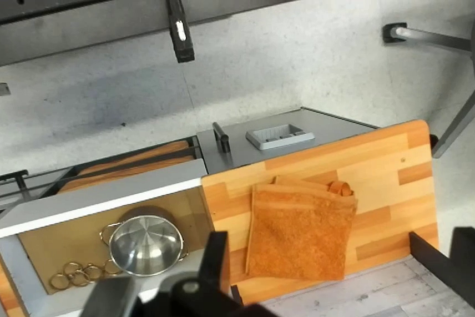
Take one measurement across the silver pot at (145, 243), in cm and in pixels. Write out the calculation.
Real span ≈ 11.6 cm
Edges: (112, 259), (175, 226)
Apparent span = sqrt((175 - 112)^2 + (259 - 226)^2) = 71 px
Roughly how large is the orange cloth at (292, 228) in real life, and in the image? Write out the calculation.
Real span ≈ 17.4 cm
Edges: (251, 225), (349, 234)
Apparent span = sqrt((349 - 251)^2 + (234 - 225)^2) = 98 px
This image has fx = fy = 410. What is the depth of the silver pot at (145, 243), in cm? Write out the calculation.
Depth = focal length * real span / apparent span = 410 * 11.6 / 71 = 67.0 cm
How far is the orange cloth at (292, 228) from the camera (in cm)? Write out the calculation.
Depth = focal length * real span / apparent span = 410 * 17.4 / 98 = 72.8 cm
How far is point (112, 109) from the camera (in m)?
1.128
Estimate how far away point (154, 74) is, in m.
1.124
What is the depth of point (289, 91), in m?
1.217
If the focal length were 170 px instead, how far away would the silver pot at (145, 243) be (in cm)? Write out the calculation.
Depth = focal length * real span / apparent span = 170 * 11.6 / 71 = 27.8 cm
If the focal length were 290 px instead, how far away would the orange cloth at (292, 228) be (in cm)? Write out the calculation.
Depth = focal length * real span / apparent span = 290 * 17.4 / 98 = 51.5 cm
